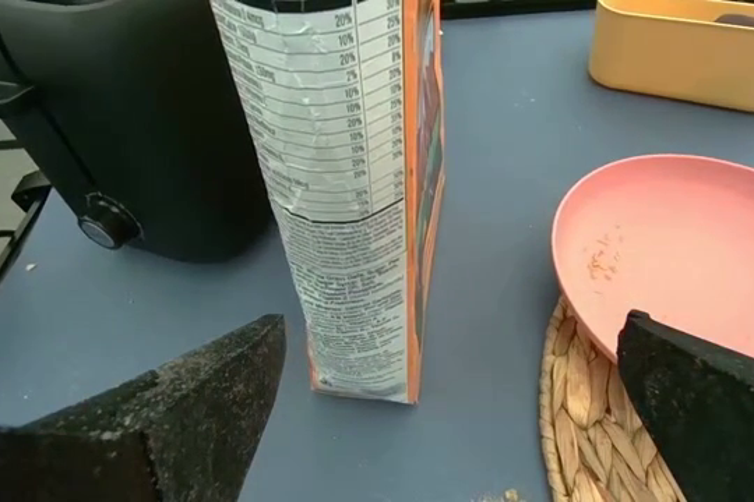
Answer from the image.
The plate at 698,243, left or right of the fingertips, and how much?
Answer: Right by 18.6 centimeters
Along the approach vector, what's the offset from the TCP to the plate at 698,243?
Answer: Roughly 18.5 centimeters
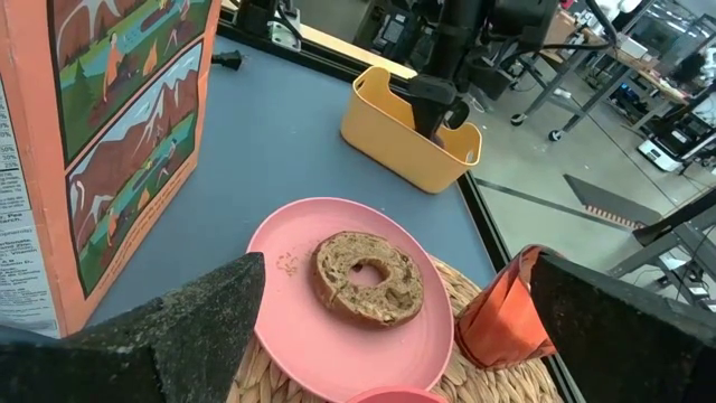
The plate at 341,358, left or right of the fingertips, and how much?
Answer: Left by 2.4 centimeters
Along the approach vector, what's the offset from the TCP to the bagel at 382,306?
Answer: Roughly 16.1 centimeters
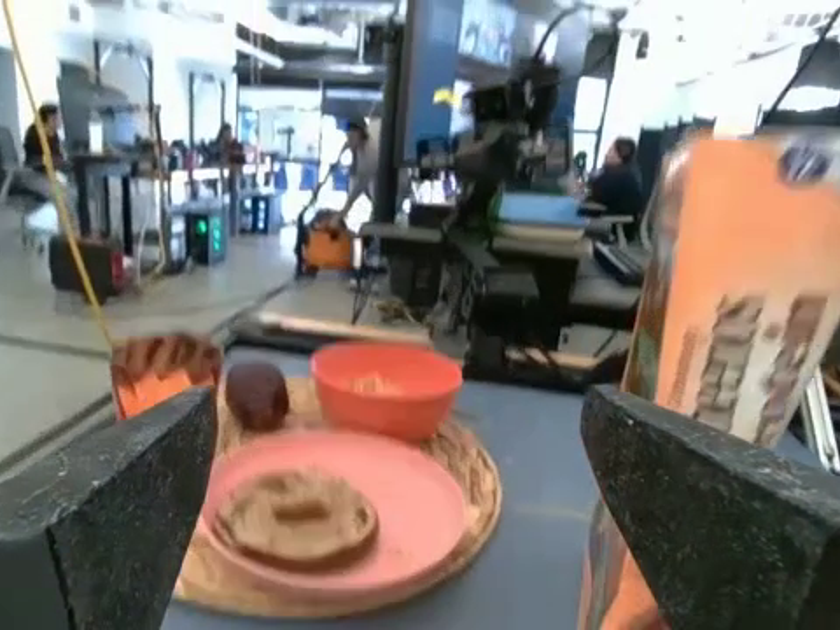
The plate at 413,492, left or right of the fingertips, and how much?
Answer: Right by 3.7 centimeters
Along the approach vector, what's the offset from the TCP to the plate at 413,492?
Answer: Roughly 29.2 centimeters
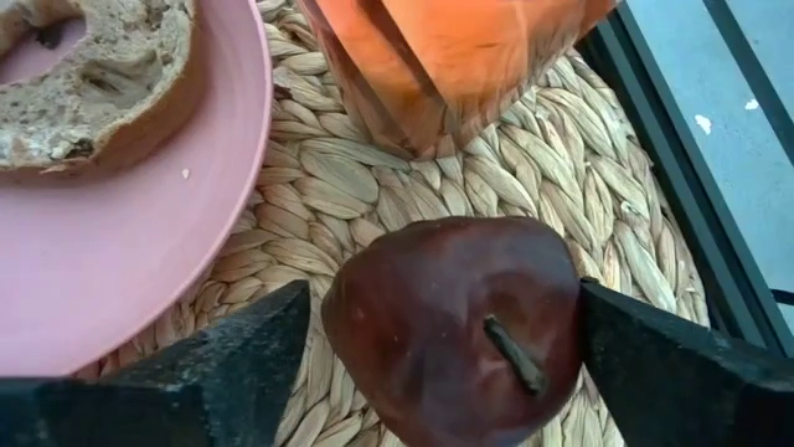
The bagel at 89,116, left or right of the fingertips, and how much?
Answer: Left by 11.4 centimeters
Along the approach vector, what's the offset from the TCP to the bagel at 89,116?
Answer: Roughly 4.1 centimeters
